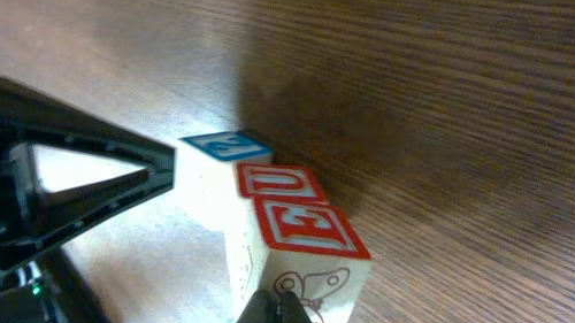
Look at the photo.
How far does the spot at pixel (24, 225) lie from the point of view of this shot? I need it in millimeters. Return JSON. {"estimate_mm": 139}
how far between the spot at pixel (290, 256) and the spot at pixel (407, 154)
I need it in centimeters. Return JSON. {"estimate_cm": 5.5}
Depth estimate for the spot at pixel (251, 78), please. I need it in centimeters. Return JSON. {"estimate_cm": 16.7}
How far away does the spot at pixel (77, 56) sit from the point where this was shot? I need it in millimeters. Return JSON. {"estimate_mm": 304}
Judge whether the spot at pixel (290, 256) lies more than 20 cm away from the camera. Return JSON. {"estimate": false}
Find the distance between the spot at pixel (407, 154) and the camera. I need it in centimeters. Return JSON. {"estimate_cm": 12.2}
